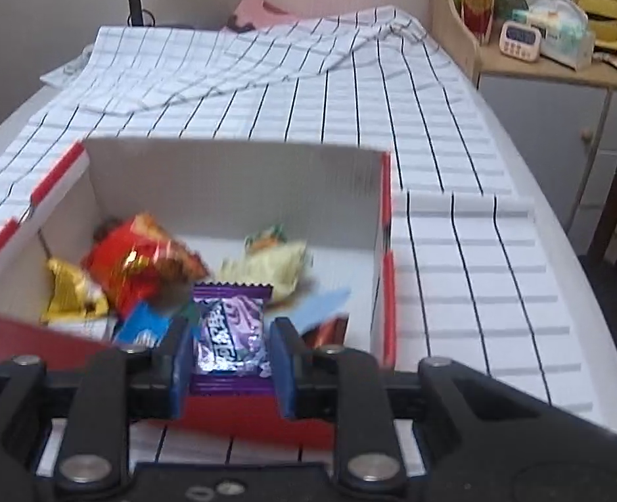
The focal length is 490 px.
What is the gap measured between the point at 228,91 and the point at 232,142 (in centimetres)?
37.2

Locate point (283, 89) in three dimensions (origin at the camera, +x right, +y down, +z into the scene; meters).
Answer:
(-0.035, -0.251, 0.738)

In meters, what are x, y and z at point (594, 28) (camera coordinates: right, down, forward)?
(0.638, -0.451, 0.845)

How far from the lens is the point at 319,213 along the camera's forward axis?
435 mm

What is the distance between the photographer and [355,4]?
1001 mm

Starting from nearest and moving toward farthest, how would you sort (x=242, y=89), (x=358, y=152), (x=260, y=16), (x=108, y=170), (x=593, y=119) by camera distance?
(x=358, y=152), (x=108, y=170), (x=242, y=89), (x=593, y=119), (x=260, y=16)

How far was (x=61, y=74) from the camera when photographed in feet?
2.68

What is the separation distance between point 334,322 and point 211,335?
0.612ft

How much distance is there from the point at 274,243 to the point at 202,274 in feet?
0.23

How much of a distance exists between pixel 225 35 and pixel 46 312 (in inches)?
26.47

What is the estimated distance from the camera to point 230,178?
1.385 ft

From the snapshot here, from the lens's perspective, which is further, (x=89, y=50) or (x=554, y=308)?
(x=89, y=50)

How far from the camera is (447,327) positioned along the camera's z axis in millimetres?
393

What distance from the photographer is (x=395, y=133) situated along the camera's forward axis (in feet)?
2.07

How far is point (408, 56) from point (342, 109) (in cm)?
20.9

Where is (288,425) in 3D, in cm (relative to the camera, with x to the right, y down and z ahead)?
(-1.0, 10.6, 28.5)

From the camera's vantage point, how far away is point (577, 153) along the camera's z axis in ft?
2.82

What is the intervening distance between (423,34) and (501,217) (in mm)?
462

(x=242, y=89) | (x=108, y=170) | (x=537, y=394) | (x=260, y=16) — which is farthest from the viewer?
(x=260, y=16)

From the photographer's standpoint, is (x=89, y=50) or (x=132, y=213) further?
(x=89, y=50)

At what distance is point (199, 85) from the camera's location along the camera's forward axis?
2.419ft

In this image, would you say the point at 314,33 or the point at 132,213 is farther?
the point at 314,33

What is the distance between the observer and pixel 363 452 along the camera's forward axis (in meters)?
0.06
